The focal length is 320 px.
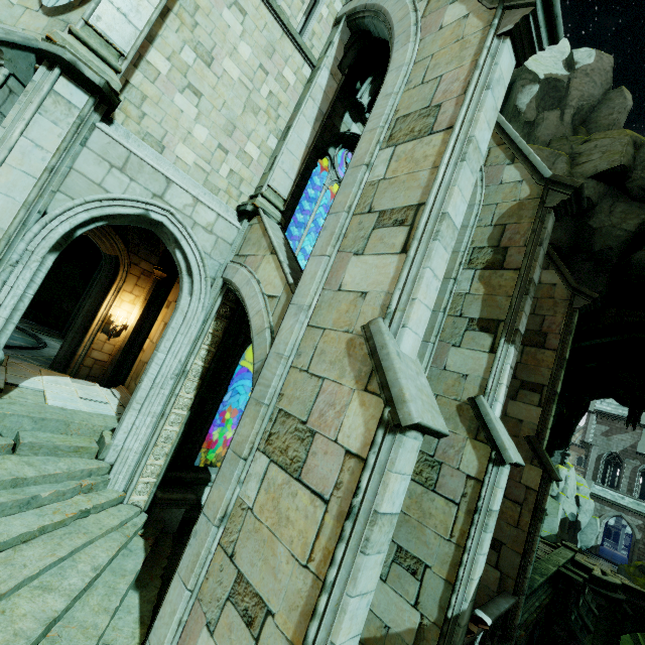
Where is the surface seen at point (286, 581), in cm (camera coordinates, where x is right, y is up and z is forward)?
(-40, -290, 362)

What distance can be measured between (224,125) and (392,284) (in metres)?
6.48

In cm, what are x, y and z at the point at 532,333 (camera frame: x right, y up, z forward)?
(792, -40, 1216)

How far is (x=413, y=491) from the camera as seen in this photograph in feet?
23.5

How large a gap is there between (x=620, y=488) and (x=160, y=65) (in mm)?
54903

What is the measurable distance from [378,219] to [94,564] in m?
7.11

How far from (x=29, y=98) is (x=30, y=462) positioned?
622cm

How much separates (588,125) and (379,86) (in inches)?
452

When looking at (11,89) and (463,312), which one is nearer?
(11,89)

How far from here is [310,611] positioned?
10.9 feet

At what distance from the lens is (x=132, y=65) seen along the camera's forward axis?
6.45 metres

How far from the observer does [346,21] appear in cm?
930

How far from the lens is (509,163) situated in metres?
8.84

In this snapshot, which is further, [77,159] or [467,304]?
[467,304]

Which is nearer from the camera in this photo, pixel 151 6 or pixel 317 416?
pixel 317 416

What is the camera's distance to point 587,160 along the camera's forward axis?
1305 centimetres

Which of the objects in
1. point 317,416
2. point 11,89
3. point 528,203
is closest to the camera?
point 317,416

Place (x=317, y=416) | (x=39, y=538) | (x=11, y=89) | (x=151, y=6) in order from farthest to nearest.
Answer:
(x=151, y=6) > (x=11, y=89) > (x=39, y=538) > (x=317, y=416)

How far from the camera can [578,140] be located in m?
14.0

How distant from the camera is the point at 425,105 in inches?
210

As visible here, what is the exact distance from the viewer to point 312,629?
3168 mm

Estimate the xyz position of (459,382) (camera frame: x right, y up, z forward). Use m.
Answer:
(3.15, -1.38, 7.44)

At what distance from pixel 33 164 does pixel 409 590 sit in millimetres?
10305
